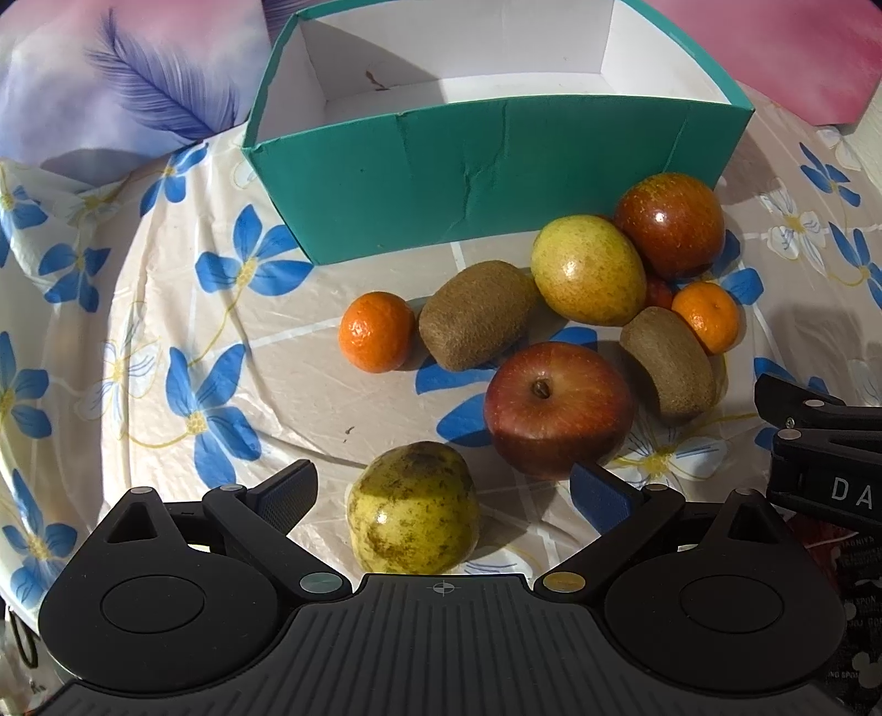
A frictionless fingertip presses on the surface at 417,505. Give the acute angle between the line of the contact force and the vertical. 7 degrees
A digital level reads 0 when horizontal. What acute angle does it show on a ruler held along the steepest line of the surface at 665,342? 9 degrees
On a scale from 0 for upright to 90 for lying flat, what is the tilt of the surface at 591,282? 49 degrees
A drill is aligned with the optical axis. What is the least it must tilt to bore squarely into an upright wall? 69 degrees
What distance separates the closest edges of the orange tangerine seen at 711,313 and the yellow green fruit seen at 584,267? 1 in
